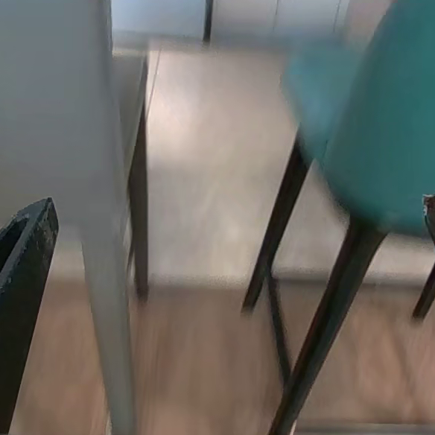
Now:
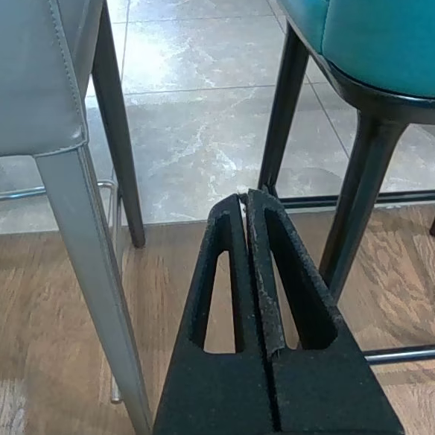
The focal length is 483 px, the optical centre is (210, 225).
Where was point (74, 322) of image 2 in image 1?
[75, 363]
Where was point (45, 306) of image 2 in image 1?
[49, 345]
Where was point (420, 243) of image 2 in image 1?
[402, 325]
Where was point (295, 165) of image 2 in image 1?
[294, 237]
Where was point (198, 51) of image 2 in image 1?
[216, 118]
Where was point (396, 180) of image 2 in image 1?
[386, 263]
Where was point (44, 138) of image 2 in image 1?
[94, 220]
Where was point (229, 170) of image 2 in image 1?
[232, 235]
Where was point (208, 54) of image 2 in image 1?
[224, 123]
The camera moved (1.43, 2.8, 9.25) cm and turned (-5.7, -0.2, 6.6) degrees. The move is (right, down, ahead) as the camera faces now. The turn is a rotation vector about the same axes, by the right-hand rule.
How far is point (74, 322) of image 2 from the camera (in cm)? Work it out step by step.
Same point in image 1: (75, 363)
Lens distortion: small
Corrected for the turn = (75, 363) rotated by (5.7, 0.2, -6.6) degrees = (94, 326)
Shift in x = 94 - 74 = 20 px
Pixels from centre = 94 - 210 = -116 px
Depth = (focal length * move right - pixels from centre * move ahead) / shift = (483 * 1.43 - (-116) * 9.25) / 20 = (690.69 - (-1073)) / 20 = 1763.69 / 20 = 88.2 cm
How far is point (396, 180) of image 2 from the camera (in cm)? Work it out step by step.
Same point in image 1: (386, 263)
Lens distortion: small
Corrected for the turn = (386, 263) rotated by (5.7, 0.2, -6.6) degrees = (388, 194)
Shift in y = 194 - 180 = 14 px
Pixels from centre = 194 - 225 = -31 px
Depth = (focal length * move down - pixels from centre * move ahead) / shift = (483 * 2.8 - (-31) * 9.25) / 14 = (1352.4 - (-286.75)) / 14 = 1639.15 / 14 = 117.1 cm
